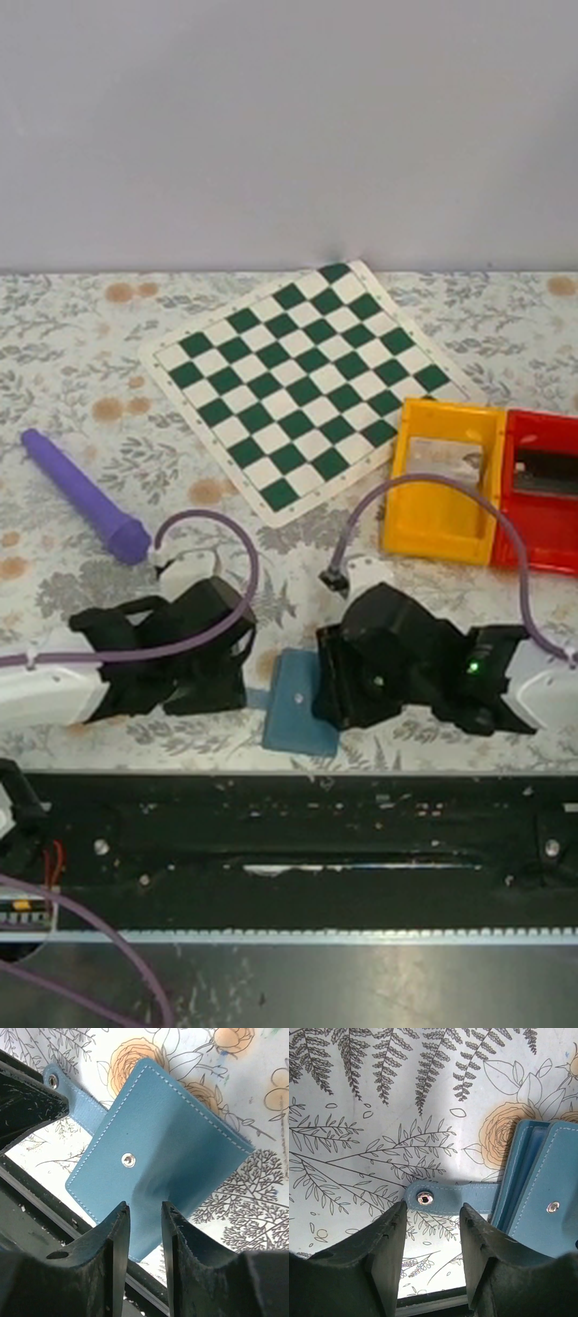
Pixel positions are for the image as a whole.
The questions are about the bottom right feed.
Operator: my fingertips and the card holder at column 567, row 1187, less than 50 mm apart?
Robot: nope
